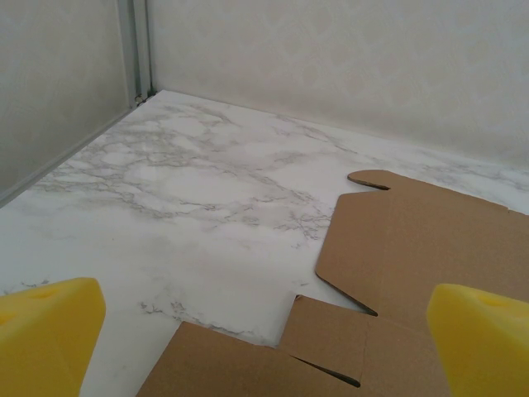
how much left or right till im lined up with the paper box near (413, 248)
a: left by 12.7 cm b: right by 12.7 cm
-> b
What's the along-axis gap between the gripper tips and the paper box near (413, 248)?
a: 33.6 cm b: 15.6 cm c: 7.3 cm
-> b
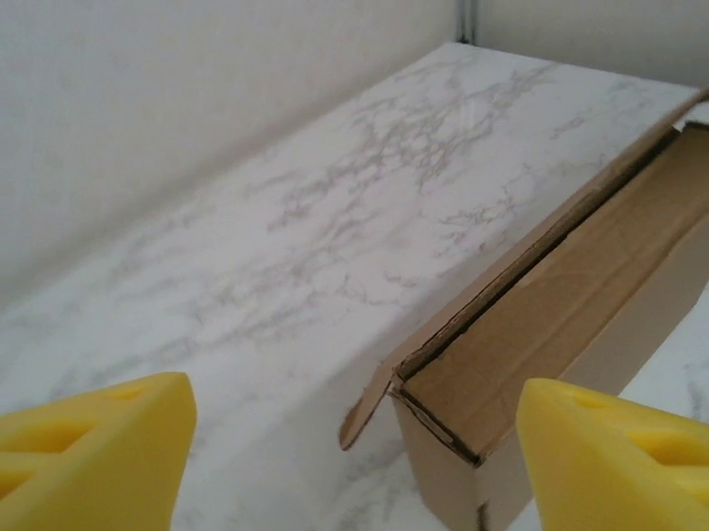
how much left or right till im lined up with the plain brown cardboard paper box near (555, 364)
a: right by 8.9 cm b: left by 8.9 cm
-> a
What's the along-axis gap between the gripper tips and the plain brown cardboard paper box near (555, 364)?
a: 32.9 cm b: 12.8 cm c: 20.5 cm d: 8.0 cm
-> d
